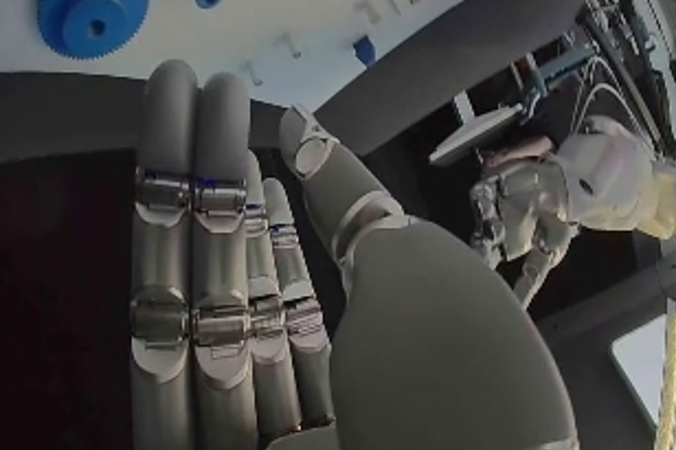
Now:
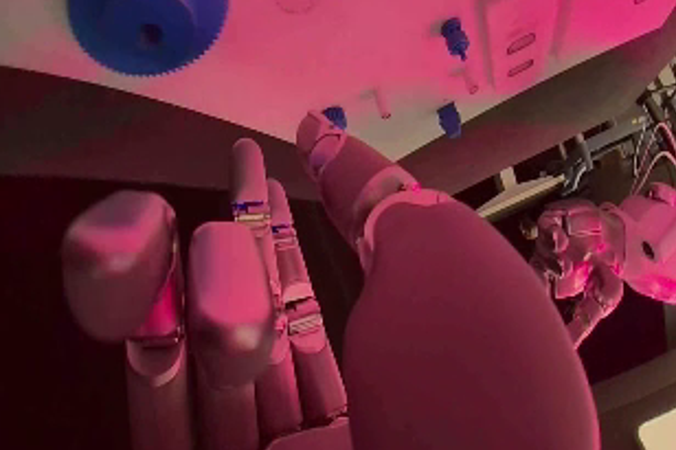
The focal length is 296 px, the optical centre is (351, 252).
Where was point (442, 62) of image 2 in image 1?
[339, 1]
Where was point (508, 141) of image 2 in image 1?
[444, 70]
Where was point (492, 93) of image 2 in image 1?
[401, 22]
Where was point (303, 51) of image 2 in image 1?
[215, 15]
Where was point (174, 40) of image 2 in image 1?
[113, 28]
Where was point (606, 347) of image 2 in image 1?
[575, 273]
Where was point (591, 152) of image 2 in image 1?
[545, 79]
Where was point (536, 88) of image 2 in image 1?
[451, 13]
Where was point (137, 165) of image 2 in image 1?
[97, 135]
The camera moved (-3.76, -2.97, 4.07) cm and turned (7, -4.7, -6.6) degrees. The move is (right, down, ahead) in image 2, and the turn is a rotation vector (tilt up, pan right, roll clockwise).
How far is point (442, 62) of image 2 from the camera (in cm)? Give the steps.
Match in image 1: (339, 1)
Lens distortion: too large to triangulate
Depth by eye ≈ 19.2 cm
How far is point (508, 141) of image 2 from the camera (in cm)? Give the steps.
Match in image 1: (444, 70)
Lens distortion: too large to triangulate
Depth by eye ≈ 43.3 cm
